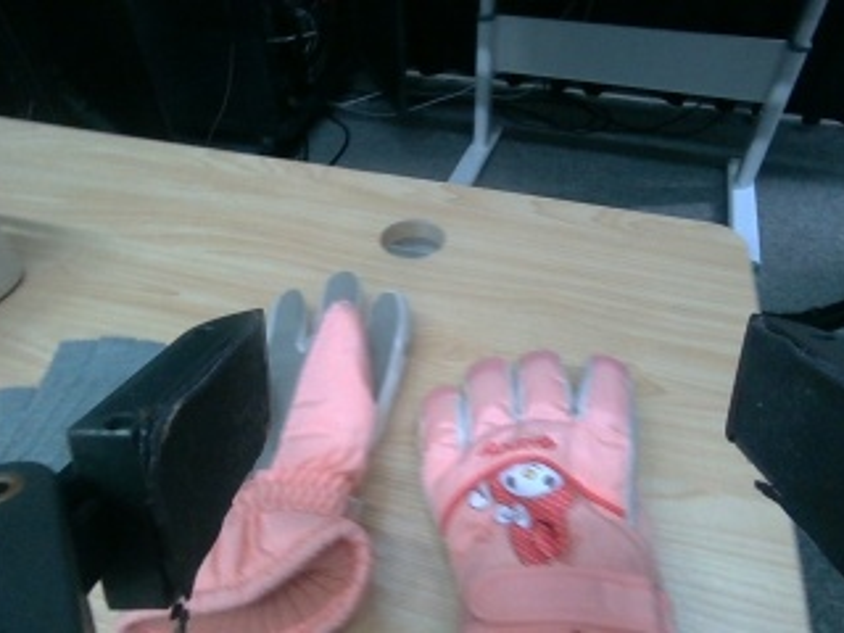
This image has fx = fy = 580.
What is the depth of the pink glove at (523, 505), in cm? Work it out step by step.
Physical size ≈ 8.7 cm
Edge pixels: (436, 521), (633, 485)
Apparent size = √((633 − 436)² + (521 − 485)²) = 200 px
Distance from the camera = focal length × physical size / apparent size = 580 × 8.7 / 200 = 25.2 cm
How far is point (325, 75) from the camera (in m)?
1.854
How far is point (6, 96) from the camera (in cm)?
131.8
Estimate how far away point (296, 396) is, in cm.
27.9
